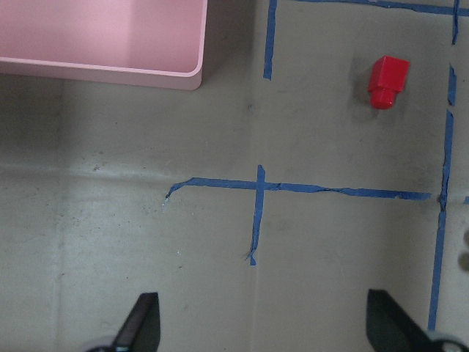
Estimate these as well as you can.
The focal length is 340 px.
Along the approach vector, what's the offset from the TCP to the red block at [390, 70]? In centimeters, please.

25.8 centimeters

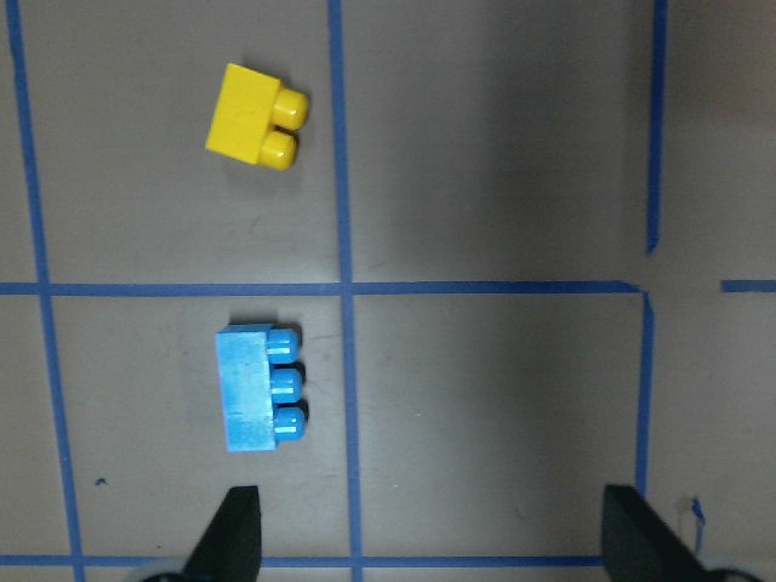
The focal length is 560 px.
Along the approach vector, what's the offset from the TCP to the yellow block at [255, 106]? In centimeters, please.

25.3 centimeters

